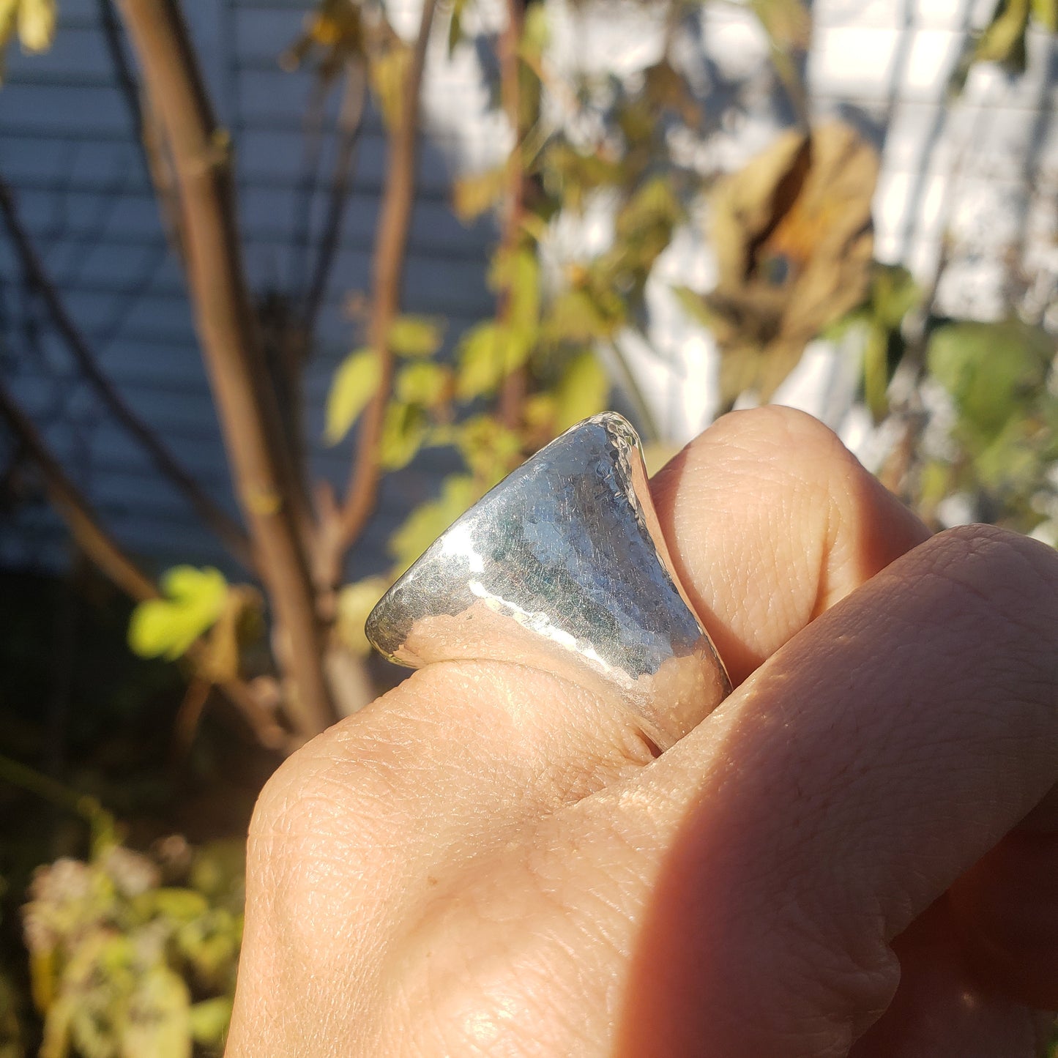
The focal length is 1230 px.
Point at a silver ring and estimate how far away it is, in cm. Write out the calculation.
Pixel: (565, 586)
Edge pixels: (438, 539), (727, 675)
Apparent span = sqrt((727 - 438)^2 + (675 - 539)^2) = 319 px
Physical span: about 2.3 cm
Distance from the camera = focal length * physical span / apparent span = 1230 * 2.3 / 319 = 8.9 cm
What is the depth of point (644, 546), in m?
0.090
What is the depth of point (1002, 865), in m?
0.092
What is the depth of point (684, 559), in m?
0.097
